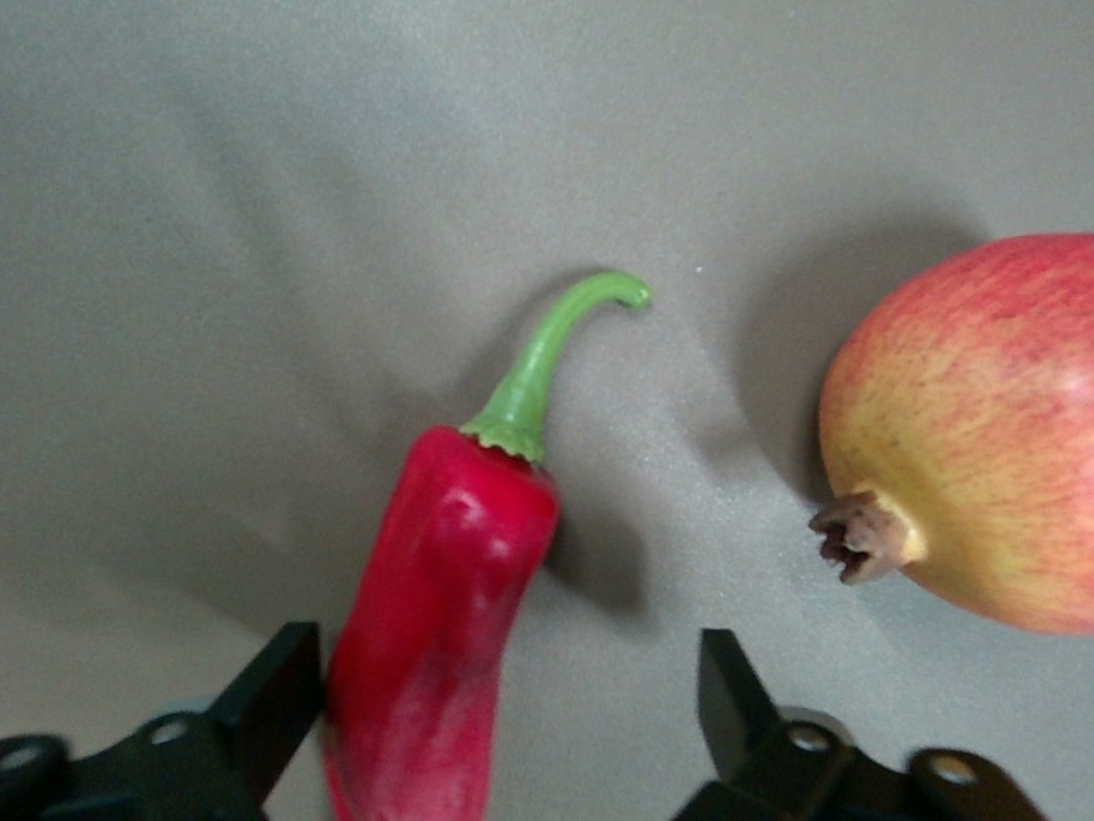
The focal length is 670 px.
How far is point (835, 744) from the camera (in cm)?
10.3
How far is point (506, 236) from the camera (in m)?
0.15
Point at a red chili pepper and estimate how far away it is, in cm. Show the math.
Position in the image: (469, 522)
Endpoints: (386, 516), (539, 565)
Apparent size = √((539 - 386)² + (565 - 516)²) = 161 px
True size ≈ 3.1 cm
Distance = focal length · true size / apparent size = 670 · 3.1 / 161 = 12.9 cm
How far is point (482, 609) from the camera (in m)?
0.12
